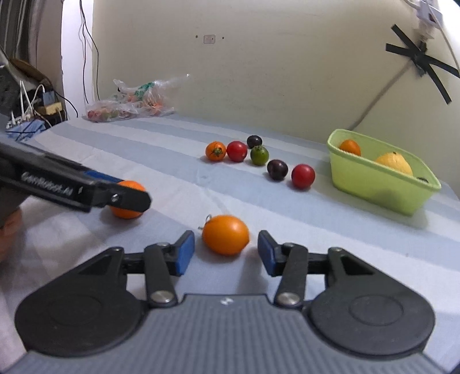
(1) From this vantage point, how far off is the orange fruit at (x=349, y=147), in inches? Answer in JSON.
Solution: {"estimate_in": 11.8}
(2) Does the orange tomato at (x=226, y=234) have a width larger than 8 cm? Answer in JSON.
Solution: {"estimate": false}
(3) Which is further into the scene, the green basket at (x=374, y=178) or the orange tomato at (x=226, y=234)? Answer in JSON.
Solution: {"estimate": "green basket"}
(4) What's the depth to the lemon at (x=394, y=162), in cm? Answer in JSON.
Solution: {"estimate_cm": 19.6}
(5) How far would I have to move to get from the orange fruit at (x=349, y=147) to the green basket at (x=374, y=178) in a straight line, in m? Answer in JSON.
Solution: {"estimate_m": 0.118}
